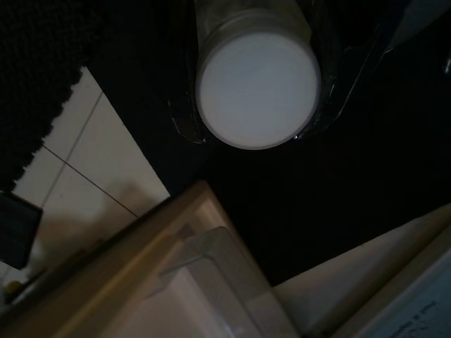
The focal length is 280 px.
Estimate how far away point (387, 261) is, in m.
0.66
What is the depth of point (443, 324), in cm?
50.3
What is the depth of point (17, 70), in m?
0.61
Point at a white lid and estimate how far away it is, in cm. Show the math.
Pixel: (258, 81)
Endpoints: (197, 90), (318, 90)
Size in pixels = 318 - 197 = 121 px
Physical size ≈ 3.2 cm
Depth = focal length × physical size / size in pixels = 280 × 3.2 / 121 = 7.4 cm
